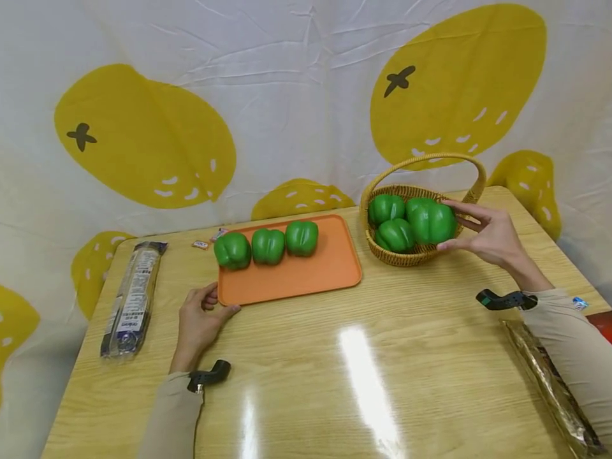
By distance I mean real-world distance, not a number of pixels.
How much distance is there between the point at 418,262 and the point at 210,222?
510mm

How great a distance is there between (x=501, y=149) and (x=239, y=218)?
68.8 cm

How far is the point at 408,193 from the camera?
69.8 centimetres

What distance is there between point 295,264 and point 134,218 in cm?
40.7

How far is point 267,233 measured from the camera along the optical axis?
2.108 ft

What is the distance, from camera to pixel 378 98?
543 millimetres

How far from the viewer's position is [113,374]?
539 mm

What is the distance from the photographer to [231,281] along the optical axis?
2.113 feet

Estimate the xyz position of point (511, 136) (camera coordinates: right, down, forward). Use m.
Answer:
(0.489, -0.247, 0.693)

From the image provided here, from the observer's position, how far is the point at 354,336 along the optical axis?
547mm

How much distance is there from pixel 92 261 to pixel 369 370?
0.638m

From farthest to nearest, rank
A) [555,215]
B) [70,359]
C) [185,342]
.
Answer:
[555,215] > [70,359] > [185,342]

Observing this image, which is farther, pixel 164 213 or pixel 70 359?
pixel 164 213

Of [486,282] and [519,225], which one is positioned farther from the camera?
[519,225]

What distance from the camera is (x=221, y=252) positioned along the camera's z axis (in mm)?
621

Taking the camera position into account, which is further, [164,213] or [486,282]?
[164,213]

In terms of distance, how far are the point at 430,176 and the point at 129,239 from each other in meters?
0.764

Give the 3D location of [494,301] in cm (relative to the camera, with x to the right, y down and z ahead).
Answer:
(29.4, 12.5, 45.6)

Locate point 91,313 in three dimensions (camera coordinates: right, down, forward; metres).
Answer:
(-0.453, 0.198, 0.632)

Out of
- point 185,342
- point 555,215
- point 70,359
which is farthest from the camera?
point 555,215

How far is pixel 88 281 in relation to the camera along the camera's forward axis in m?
0.644

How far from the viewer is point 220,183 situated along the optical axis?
65.9cm

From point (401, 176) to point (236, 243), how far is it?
403mm
